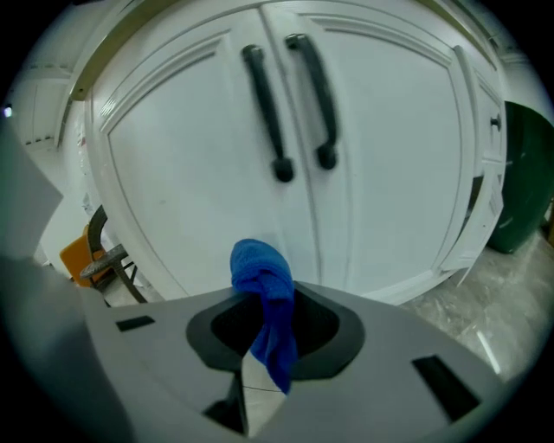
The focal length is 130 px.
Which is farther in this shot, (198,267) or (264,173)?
(198,267)

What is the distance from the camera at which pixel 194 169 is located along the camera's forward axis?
0.110 m

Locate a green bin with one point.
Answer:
(523, 172)

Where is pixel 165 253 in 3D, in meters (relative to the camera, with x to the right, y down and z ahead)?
(-0.174, 0.053, 0.163)

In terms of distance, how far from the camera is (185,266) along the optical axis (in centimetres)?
17.3

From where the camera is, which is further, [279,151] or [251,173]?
[251,173]

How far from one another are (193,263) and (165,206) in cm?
9.1

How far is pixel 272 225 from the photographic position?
0.133 m

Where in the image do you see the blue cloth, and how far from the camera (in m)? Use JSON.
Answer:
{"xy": [262, 268], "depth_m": 0.086}

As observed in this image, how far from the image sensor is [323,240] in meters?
0.139

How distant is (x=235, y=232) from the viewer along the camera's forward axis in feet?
0.457

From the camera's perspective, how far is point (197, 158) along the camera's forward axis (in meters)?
0.105

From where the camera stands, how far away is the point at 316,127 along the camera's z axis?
0.090 meters

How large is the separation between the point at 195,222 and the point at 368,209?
0.627ft

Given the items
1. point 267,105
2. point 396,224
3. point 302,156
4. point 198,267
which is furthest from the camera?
point 198,267

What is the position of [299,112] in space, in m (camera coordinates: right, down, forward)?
(0.017, -0.085, 0.086)

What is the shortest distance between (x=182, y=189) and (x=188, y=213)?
1.07 inches

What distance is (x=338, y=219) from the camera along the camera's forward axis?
12.7cm
